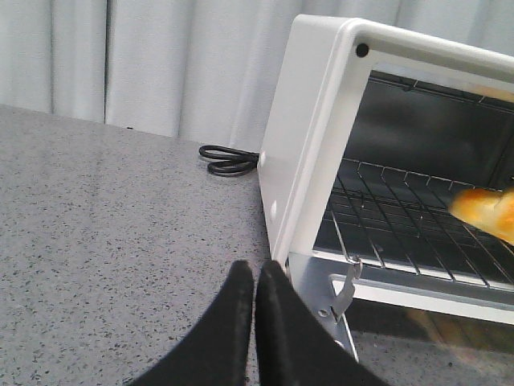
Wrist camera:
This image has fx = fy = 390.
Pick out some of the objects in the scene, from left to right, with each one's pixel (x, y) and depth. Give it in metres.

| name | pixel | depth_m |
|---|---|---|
| black power cord | [231, 162] | 0.539 |
| white toaster oven | [373, 129] | 0.480 |
| bread | [491, 212] | 0.296 |

